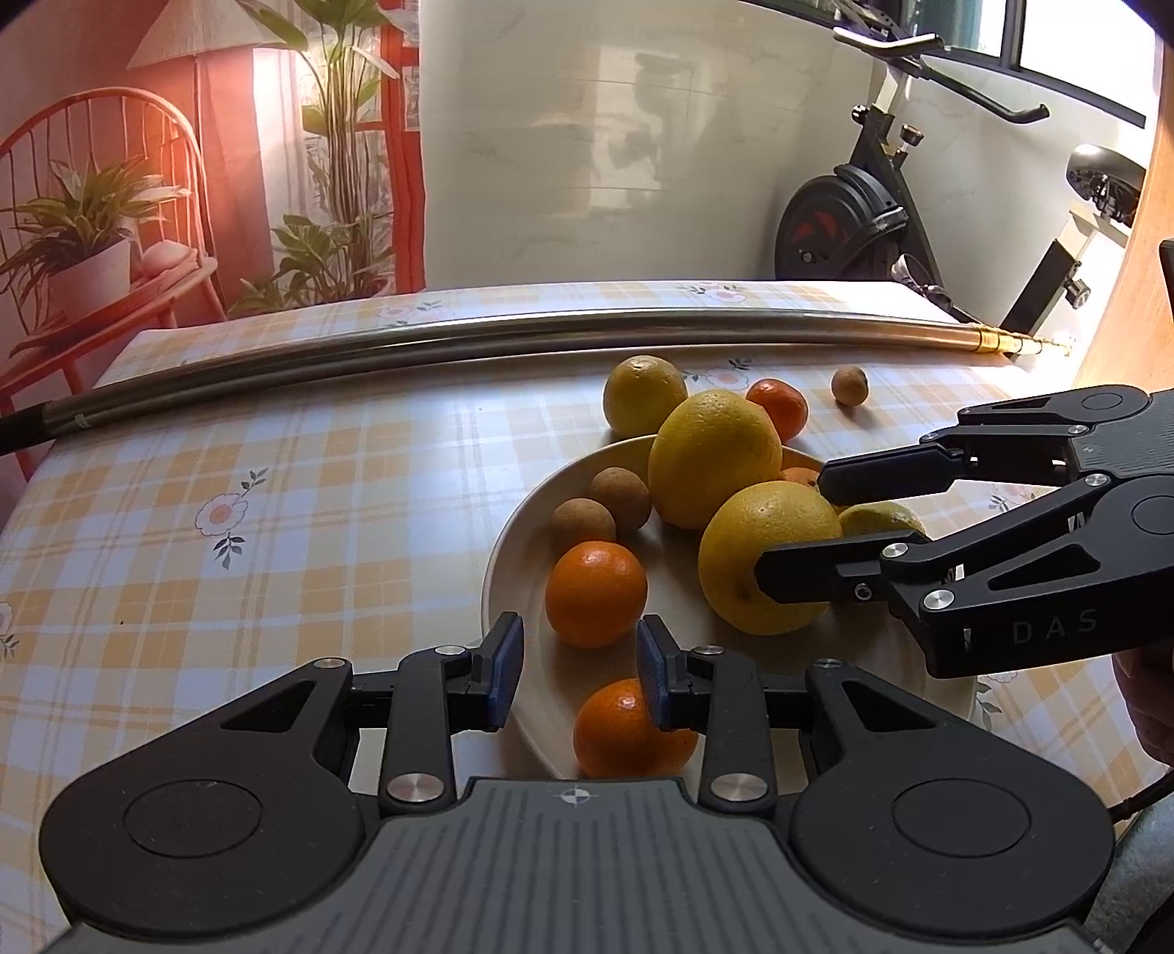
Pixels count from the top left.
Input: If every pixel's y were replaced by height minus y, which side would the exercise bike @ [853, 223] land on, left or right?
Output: right
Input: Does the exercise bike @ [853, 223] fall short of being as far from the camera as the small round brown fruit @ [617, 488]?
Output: no
